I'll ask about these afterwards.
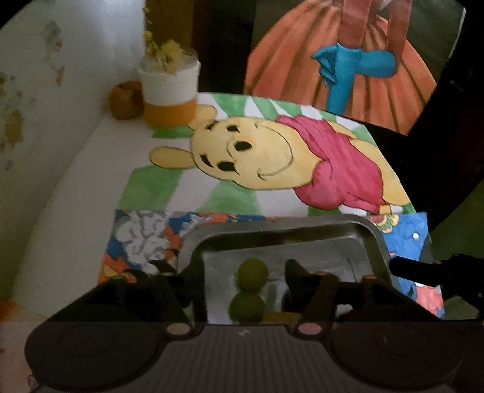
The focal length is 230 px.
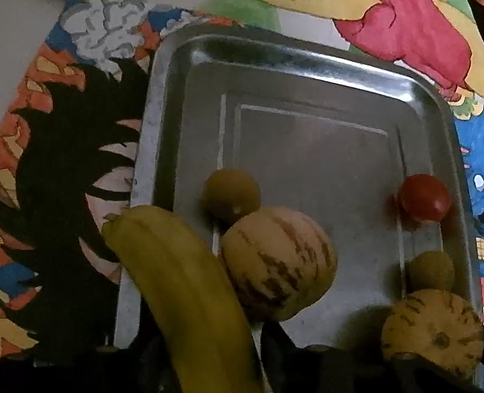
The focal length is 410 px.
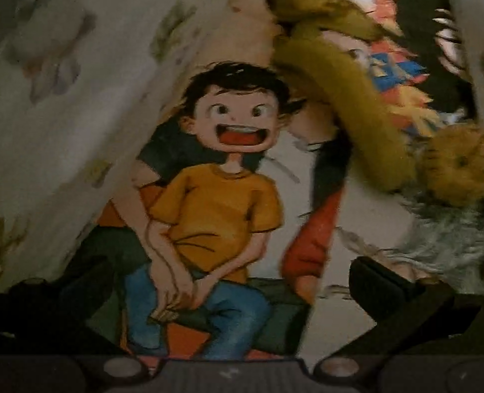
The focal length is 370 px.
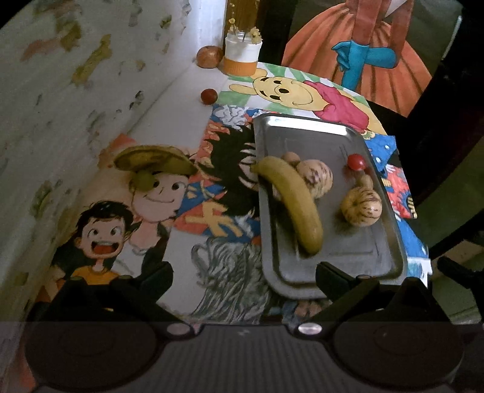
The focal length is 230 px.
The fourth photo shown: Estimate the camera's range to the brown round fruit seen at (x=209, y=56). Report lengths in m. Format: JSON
{"result_m": 0.450}

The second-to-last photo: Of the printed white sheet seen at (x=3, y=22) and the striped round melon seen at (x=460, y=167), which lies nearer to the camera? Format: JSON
{"result": "printed white sheet"}

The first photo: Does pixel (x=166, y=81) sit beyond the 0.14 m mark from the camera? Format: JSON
{"result": true}

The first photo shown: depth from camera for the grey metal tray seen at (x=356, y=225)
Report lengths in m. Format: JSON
{"result_m": 0.219}

